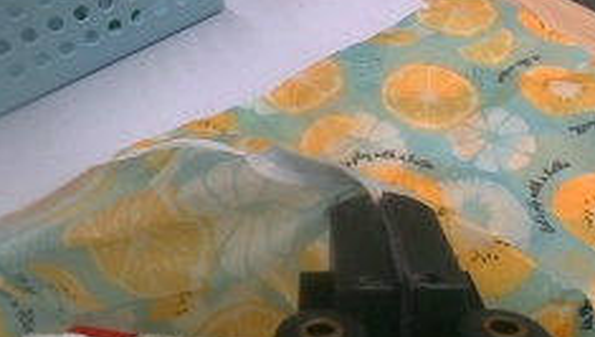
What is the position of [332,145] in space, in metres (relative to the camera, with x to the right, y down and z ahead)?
(0.018, -0.011, 0.277)

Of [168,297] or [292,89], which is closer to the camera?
[168,297]

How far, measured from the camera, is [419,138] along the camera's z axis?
0.277 metres

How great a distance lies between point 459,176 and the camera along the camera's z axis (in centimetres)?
25.7

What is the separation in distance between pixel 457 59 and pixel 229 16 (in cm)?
14.7

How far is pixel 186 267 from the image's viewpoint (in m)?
0.187

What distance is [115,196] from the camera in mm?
181

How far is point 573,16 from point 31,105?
1.118 ft

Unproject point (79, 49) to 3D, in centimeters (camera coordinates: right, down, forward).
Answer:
(-12.1, -6.6, 31.8)

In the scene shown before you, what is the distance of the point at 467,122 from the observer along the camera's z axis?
27.9 centimetres

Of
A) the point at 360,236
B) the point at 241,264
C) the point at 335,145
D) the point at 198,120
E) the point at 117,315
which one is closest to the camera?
the point at 360,236

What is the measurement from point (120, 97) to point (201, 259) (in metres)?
0.166

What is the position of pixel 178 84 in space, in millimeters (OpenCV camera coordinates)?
(-67, -47, 323)

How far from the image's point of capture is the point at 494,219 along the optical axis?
0.779 ft

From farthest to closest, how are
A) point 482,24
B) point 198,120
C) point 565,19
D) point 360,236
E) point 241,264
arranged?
point 565,19, point 482,24, point 198,120, point 241,264, point 360,236

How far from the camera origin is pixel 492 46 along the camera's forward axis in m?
0.318

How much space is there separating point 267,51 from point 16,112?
0.475 ft

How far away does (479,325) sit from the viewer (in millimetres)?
70

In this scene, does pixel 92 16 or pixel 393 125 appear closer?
pixel 393 125

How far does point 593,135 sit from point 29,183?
280mm

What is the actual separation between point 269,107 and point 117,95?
9.0 centimetres

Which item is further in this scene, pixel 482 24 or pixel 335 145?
pixel 482 24

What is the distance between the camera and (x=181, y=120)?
305 mm
